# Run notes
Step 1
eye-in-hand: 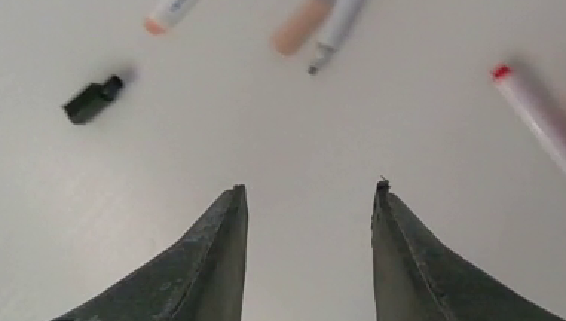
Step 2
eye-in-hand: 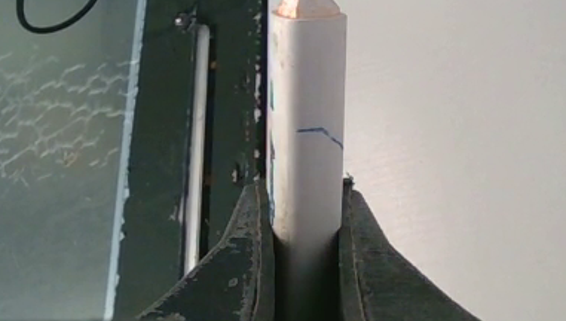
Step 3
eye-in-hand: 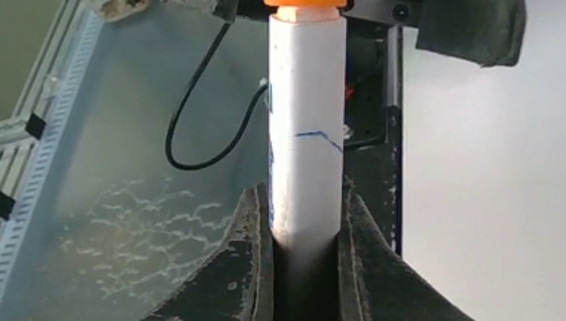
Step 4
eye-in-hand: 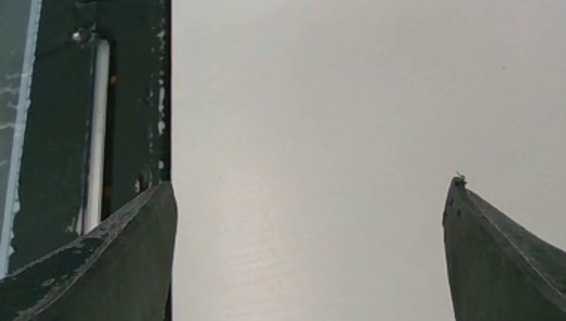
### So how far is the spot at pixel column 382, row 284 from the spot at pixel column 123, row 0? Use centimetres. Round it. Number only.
32

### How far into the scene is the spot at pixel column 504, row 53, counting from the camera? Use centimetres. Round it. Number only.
40

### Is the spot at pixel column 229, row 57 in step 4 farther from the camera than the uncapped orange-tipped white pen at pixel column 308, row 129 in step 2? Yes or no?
Yes.

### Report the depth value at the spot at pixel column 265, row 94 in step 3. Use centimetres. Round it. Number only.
71

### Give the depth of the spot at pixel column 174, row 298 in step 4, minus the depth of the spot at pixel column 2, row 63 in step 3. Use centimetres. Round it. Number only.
-125

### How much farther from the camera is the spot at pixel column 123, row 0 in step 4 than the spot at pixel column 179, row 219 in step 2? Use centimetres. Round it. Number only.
8

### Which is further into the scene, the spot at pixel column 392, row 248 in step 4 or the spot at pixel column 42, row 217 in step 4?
spot at pixel column 42, row 217 in step 4

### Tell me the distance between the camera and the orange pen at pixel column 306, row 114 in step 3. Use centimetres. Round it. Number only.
10

